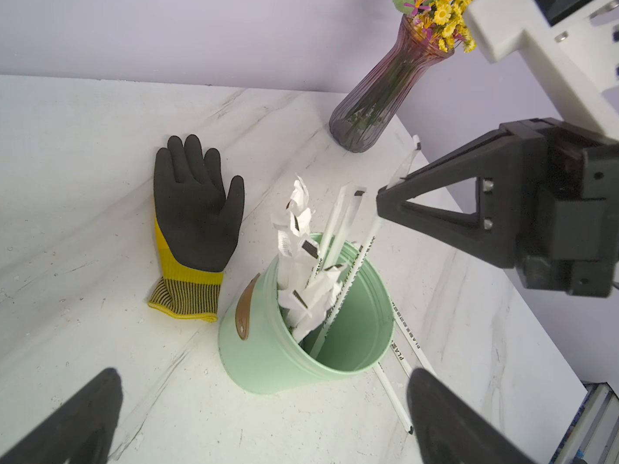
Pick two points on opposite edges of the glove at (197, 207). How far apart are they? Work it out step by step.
True size ≈ 21.9 cm
Edges: (192, 318), (201, 147)
Apparent size = √((201 - 192)² + (318 - 147)²) = 171 px
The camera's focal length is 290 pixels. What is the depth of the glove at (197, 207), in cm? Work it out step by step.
Distance = focal length × true size / apparent size = 290 × 21.9 / 171 = 37.1 cm
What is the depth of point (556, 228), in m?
0.14
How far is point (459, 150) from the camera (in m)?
0.18
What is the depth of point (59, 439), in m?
0.07
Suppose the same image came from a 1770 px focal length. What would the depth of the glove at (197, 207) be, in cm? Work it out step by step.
Distance = focal length × true size / apparent size = 1770 × 21.9 / 171 = 226.7 cm
